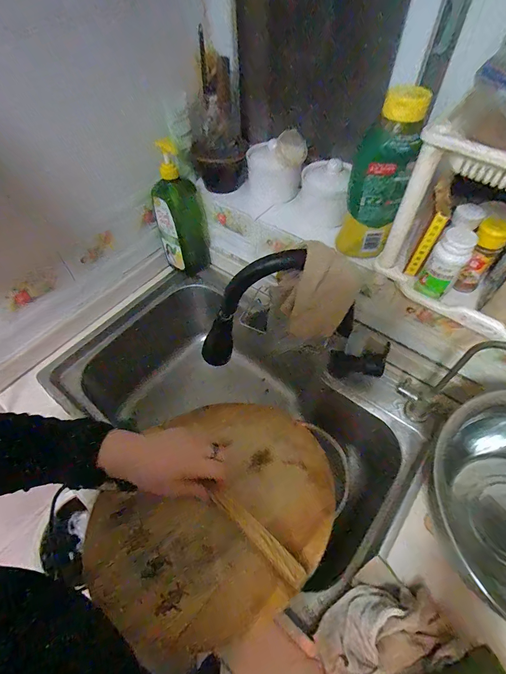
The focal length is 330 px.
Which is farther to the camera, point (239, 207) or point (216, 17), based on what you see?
point (239, 207)

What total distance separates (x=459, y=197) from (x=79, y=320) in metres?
0.738

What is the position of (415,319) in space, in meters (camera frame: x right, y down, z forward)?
(0.281, -0.030, 0.574)

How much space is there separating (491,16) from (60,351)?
0.882 m

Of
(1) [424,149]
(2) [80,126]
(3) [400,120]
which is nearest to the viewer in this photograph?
(1) [424,149]

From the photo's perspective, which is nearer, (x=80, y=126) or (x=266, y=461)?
(x=266, y=461)

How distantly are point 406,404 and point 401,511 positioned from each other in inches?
7.18

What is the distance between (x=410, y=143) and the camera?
432mm

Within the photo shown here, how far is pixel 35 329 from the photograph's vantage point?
663 millimetres

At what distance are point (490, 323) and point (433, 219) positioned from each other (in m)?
0.167

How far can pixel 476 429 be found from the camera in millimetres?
486

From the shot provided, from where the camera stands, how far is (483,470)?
1.613ft

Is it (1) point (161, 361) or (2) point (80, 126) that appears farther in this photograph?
(1) point (161, 361)

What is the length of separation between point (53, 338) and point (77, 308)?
0.078 m

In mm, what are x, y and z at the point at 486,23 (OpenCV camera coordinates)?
(296, -398, 420)

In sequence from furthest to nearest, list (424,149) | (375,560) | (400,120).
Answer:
1. (375,560)
2. (400,120)
3. (424,149)

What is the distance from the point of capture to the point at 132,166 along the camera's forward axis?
699 mm

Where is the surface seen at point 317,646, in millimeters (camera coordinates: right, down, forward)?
(81, 390, 417)

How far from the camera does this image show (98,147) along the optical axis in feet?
2.047

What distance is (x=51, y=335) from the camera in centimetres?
68.9

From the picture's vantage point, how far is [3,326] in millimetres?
614

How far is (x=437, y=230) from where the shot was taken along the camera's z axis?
19.03 inches

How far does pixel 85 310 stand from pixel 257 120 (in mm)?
547
